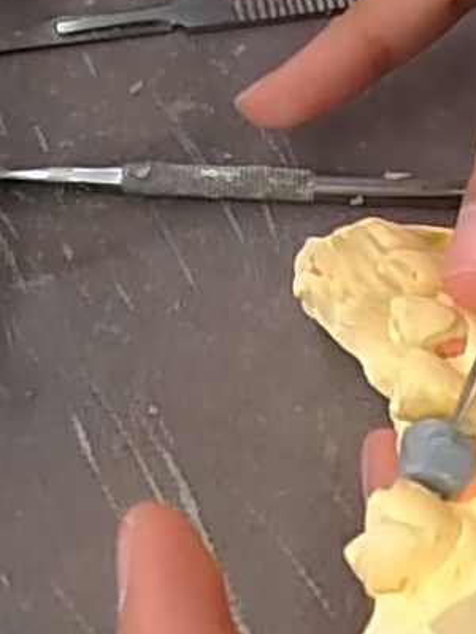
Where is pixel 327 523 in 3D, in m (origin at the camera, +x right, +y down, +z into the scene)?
(0.012, 0.028, 0.130)

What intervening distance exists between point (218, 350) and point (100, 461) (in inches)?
0.94

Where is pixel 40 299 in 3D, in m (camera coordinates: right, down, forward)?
(-0.031, -0.003, 0.142)

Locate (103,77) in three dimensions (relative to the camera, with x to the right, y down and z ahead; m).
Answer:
(-0.024, -0.043, 0.157)

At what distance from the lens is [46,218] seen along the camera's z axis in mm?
147

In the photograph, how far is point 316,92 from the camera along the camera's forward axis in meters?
0.138

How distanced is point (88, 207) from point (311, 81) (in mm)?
42

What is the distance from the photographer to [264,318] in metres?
0.140

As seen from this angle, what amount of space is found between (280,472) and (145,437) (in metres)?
0.020

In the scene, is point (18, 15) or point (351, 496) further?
point (18, 15)

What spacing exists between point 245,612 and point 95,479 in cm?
2.7

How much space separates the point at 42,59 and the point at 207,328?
61 millimetres

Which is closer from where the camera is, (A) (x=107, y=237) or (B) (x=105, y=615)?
(B) (x=105, y=615)

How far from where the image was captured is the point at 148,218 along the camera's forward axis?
147 millimetres

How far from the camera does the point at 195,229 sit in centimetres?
14.6

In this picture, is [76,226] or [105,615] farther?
[76,226]

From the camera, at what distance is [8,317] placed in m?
0.141

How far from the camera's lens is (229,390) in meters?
0.136

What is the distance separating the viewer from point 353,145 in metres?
0.152

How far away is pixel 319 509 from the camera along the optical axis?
0.130m

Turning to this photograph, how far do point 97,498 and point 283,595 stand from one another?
2.8 centimetres
